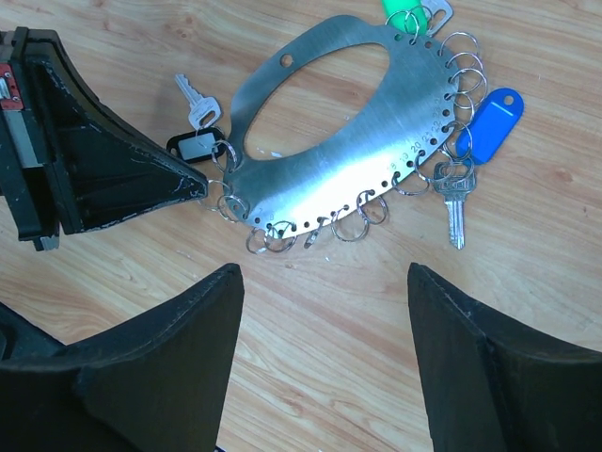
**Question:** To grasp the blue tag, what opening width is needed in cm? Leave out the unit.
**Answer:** 2.2

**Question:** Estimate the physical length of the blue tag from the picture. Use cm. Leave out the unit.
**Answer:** 4.1

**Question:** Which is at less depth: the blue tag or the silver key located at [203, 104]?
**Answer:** blue tag

